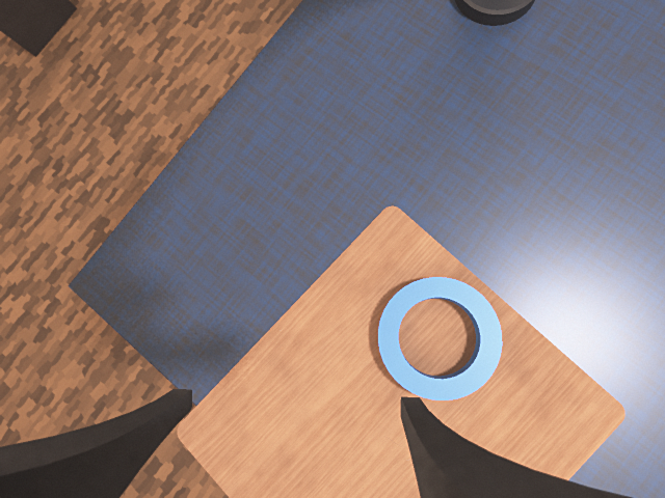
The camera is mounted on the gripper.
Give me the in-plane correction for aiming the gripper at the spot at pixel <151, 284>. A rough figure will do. Left: 20 centimeters, then up: 1 centimeter
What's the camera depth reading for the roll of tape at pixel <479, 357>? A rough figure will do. About 43 centimeters
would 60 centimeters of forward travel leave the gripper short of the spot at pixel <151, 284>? No
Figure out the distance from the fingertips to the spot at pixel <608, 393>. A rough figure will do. About 39 centimeters
